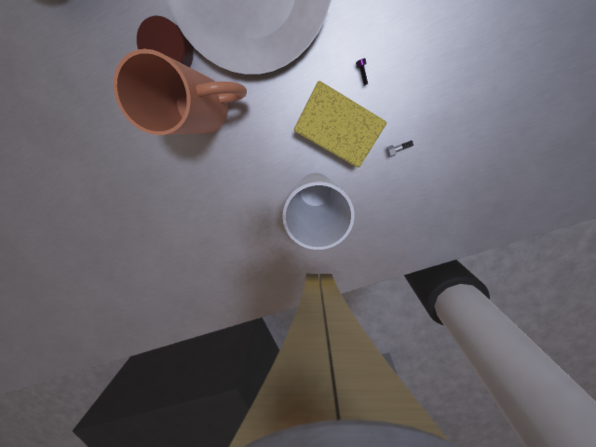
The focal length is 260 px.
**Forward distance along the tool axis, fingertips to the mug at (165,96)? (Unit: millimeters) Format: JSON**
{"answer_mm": 199}

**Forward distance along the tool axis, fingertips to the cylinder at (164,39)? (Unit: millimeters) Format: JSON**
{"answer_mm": 207}

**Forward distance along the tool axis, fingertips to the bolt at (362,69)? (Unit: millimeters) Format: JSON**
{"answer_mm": 216}

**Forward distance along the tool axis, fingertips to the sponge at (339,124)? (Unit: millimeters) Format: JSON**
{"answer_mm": 194}

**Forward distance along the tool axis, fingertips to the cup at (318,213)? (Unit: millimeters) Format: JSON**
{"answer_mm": 192}

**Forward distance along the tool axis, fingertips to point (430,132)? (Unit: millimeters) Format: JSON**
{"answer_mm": 221}

